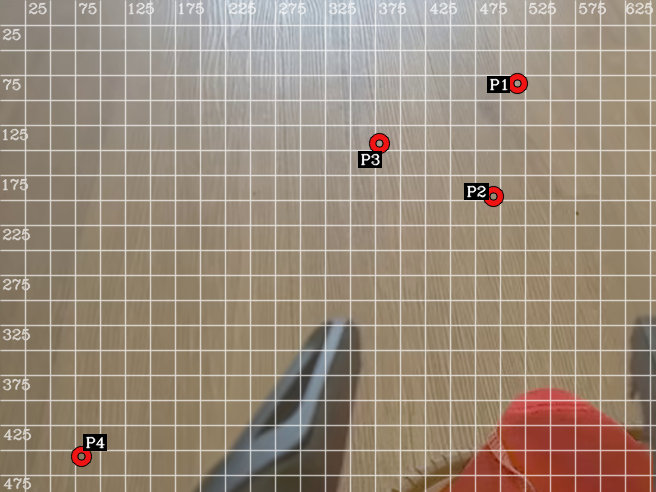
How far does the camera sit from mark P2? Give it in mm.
It's roughly 725 mm from the lens.
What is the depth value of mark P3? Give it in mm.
Around 791 mm.
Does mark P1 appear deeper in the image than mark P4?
Yes.
